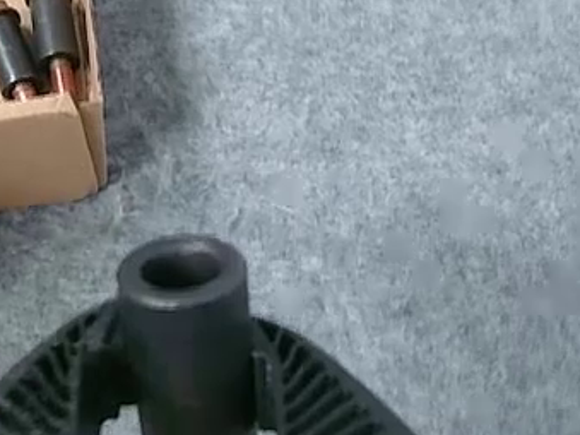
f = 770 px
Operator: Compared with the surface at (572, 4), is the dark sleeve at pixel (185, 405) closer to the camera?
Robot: yes
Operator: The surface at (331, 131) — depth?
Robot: 324 mm
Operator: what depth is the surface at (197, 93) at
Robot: 327 mm
